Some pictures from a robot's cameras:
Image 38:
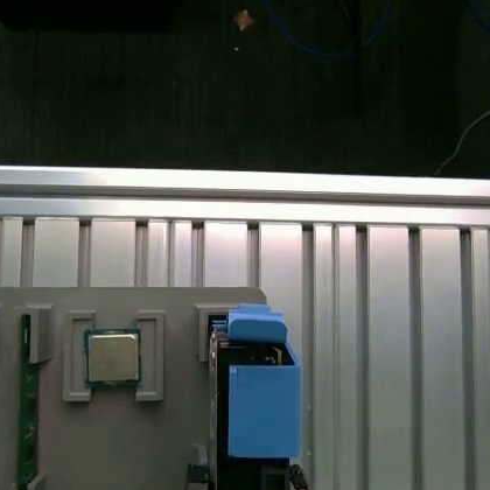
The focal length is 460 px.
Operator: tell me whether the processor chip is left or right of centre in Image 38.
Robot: left
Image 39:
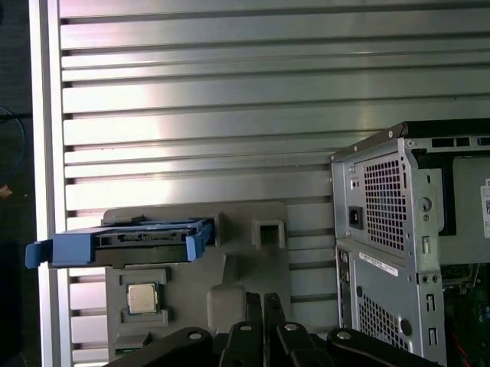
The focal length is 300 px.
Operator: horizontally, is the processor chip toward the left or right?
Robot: left
